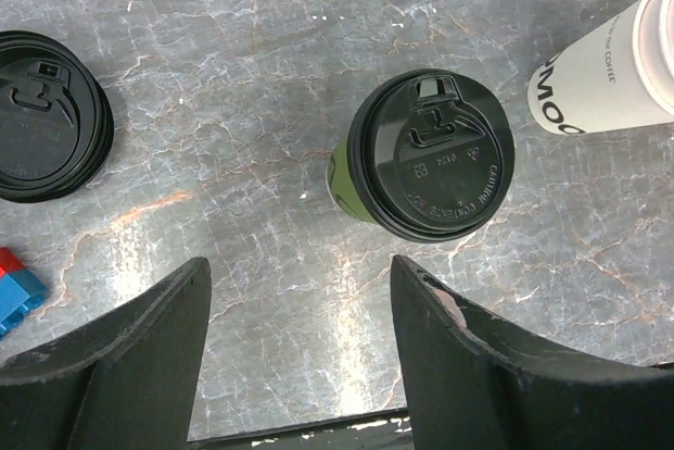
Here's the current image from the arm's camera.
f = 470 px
### The black lid at <430, 135> on the left side of the tool?
(A) No
(B) Yes
A

### In the approach direction, what's the distance between the fingertips and the black lid at <430, 135>?
(A) 0.060 m
(B) 0.038 m
(C) 0.095 m
C

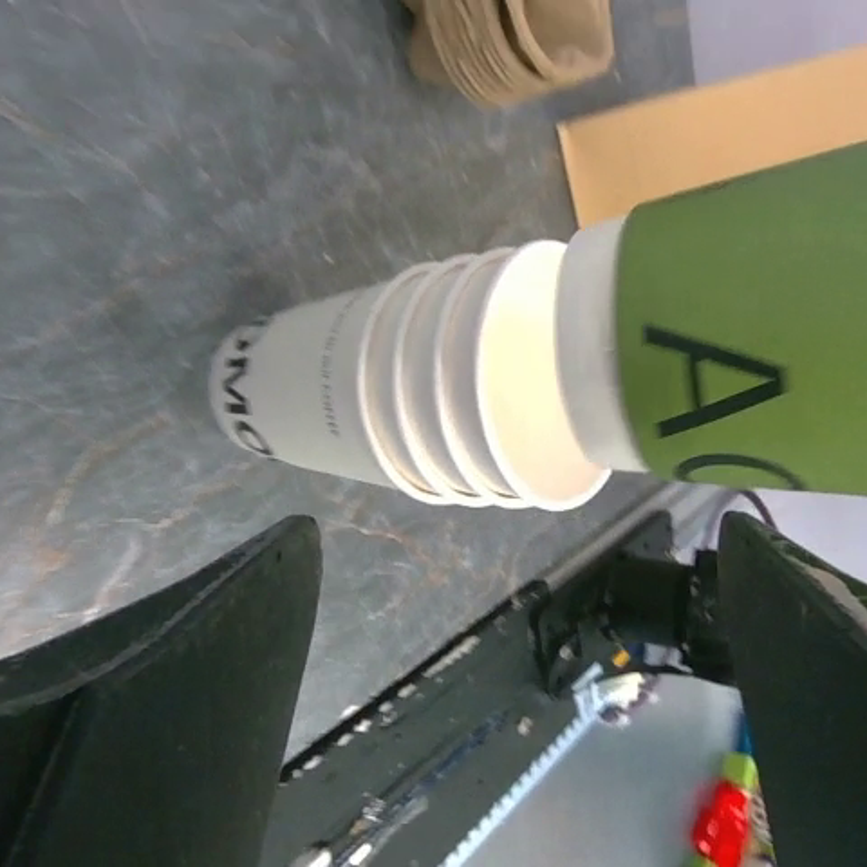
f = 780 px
### The brown paper bag at <707, 134> on the left side of the tool?
(A) Yes
(B) No
B

### In the approach direction, what's the distance between the fingertips and the brown paper bag at <707, 134>?
(A) 0.367 m
(B) 0.624 m
A

